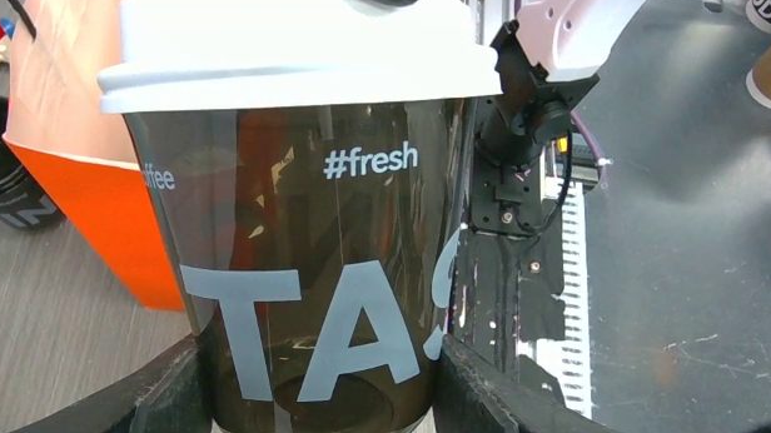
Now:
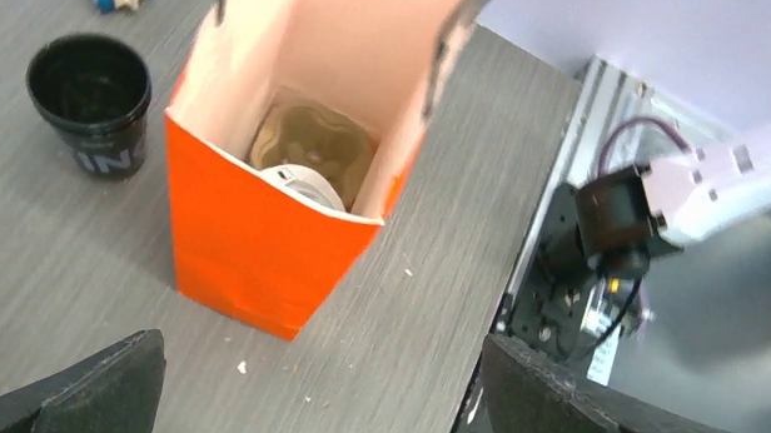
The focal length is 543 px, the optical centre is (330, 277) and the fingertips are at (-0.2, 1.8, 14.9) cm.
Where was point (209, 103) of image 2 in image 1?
[65, 120]
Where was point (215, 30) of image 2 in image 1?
[33, 46]
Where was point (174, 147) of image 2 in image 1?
[32, 169]
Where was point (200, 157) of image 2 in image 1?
[60, 169]
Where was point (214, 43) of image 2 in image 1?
[40, 59]
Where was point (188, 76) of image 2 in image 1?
[19, 101]
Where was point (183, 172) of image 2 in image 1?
[58, 191]
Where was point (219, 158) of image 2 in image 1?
[79, 164]
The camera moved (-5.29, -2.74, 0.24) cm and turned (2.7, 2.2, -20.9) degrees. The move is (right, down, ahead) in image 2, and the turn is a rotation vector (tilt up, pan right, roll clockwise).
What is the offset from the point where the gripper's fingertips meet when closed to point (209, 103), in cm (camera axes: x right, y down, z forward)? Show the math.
Match in image 1: (65, 120)
Lens distortion: small
With the camera's turn undone = (65, 120) rotated by (-2.7, -2.2, 20.9) degrees = (113, 57)
Shift in x = 113 − 209 = -96 px
Pixels from centre = 113 − 330 = -217 px
Depth = (focal length × move right − pixels from centre × move ahead) ÷ shift = (543 × (-5.29) − (-217) × 0.24) ÷ (-96) = (-2872.47 − (-52.08)) ÷ (-96) = -2820.39 ÷ (-96) = 29.4 cm
Right of the camera = (x − centre x) × depth ÷ focal length = (209 − 330) × 29.4 ÷ 543 = -6.6 cm
Down from the camera = (y − centre y) × depth ÷ focal length = (103 − 277) × 29.4 ÷ 543 = -9.4 cm
Offset = (right, down, depth) − fingertips = (-6.6, -9.4, 29.4) − (-0.2, 1.8, 14.9) = (-6.4, -11.2, 14.5) cm
Would closing now pinch that exact spot? no
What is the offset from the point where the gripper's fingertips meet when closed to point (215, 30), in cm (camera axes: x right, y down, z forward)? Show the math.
Match in image 1: (33, 46)
Lens distortion: small
With the camera's turn undone = (33, 46) rotated by (-2.7, -2.2, 20.9) degrees = (111, -22)
Shift in x = 111 − 215 = -104 px
Pixels from centre = 111 − 330 = -219 px
Depth = (focal length × move right − pixels from centre × move ahead) ÷ shift = (543 × (-5.29) − (-219) × 0.24) ÷ (-104) = (-2872.47 − (-52.56)) ÷ (-104) = -2819.91 ÷ (-104) = 27.1 cm
Right of the camera = (x − centre x) × depth ÷ focal length = (215 − 330) × 27.1 ÷ 543 = -5.7 cm
Down from the camera = (y − centre y) × depth ÷ focal length = (30 − 277) × 27.1 ÷ 543 = -12.3 cm
Offset = (right, down, depth) − fingertips = (-5.7, -12.3, 27.1) − (-0.2, 1.8, 14.9) = (-5.5, -14.1, 12.2) cm
Would closing now pinch that exact spot? no
